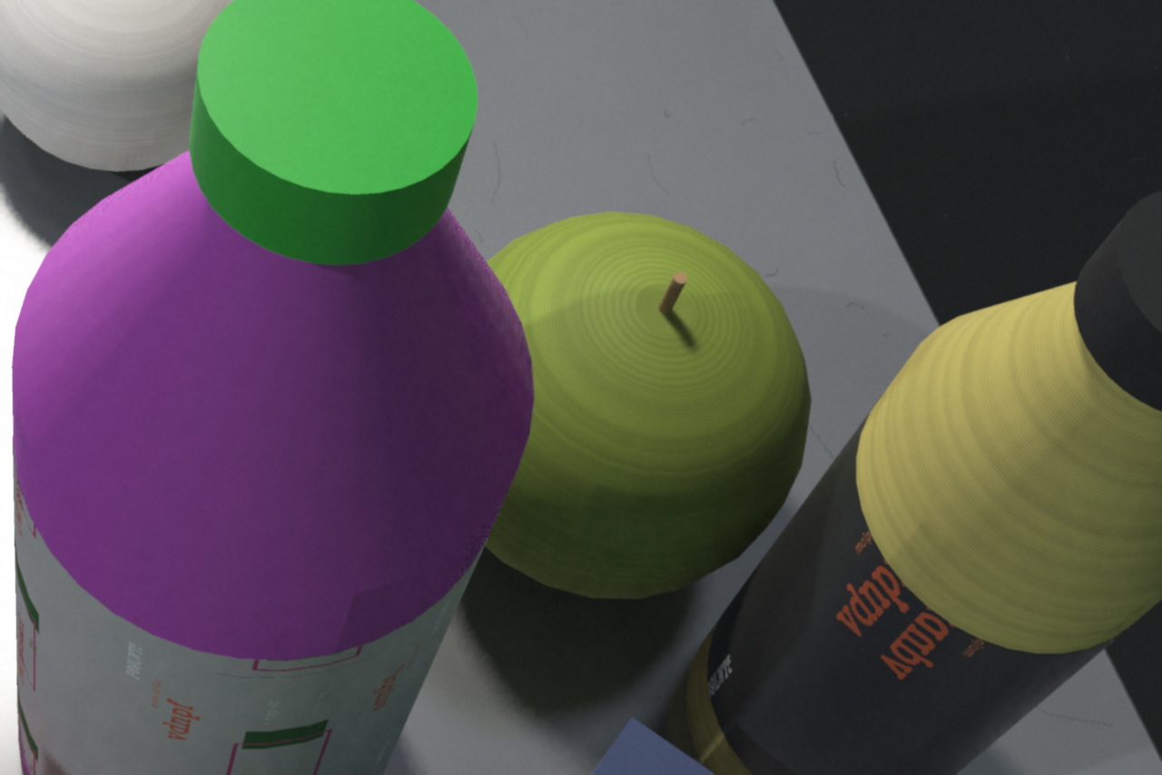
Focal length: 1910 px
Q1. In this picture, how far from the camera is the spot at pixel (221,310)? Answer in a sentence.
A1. The spot at pixel (221,310) is at a depth of 21.7 cm.

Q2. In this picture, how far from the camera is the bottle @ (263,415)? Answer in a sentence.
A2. The bottle @ (263,415) is at a depth of 22.2 cm.

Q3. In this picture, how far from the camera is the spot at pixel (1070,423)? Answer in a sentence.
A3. The spot at pixel (1070,423) is at a depth of 27.2 cm.

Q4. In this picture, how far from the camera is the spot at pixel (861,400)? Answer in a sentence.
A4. The spot at pixel (861,400) is at a depth of 44.0 cm.

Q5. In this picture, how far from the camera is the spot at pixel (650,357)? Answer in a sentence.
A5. The spot at pixel (650,357) is at a depth of 34.6 cm.

